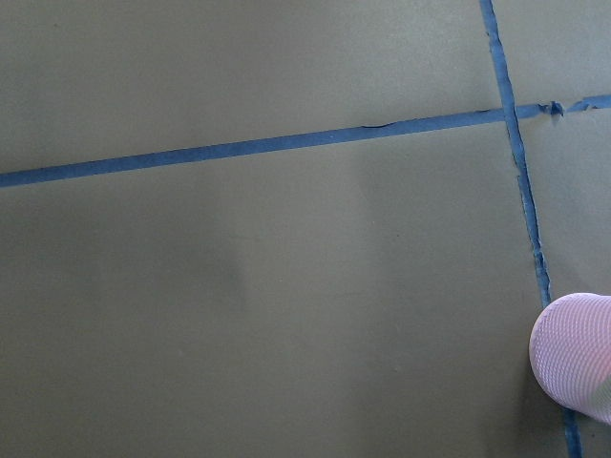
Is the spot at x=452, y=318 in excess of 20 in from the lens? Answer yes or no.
no
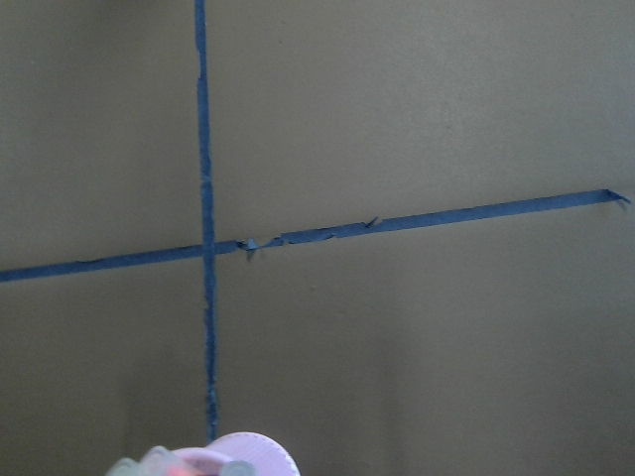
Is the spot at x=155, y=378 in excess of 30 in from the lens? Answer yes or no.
no
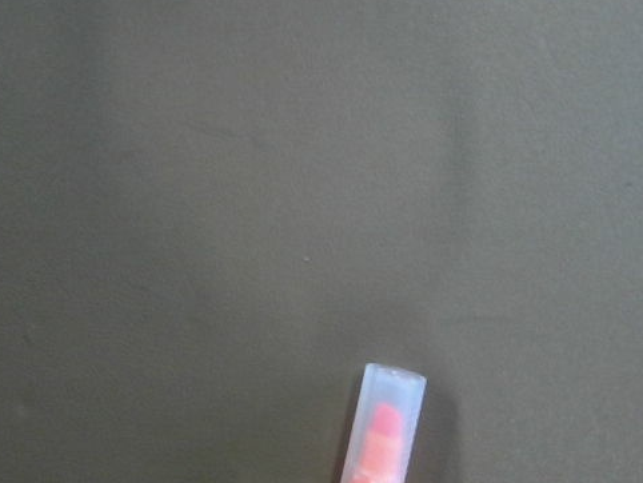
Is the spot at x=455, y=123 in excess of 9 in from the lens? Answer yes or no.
no
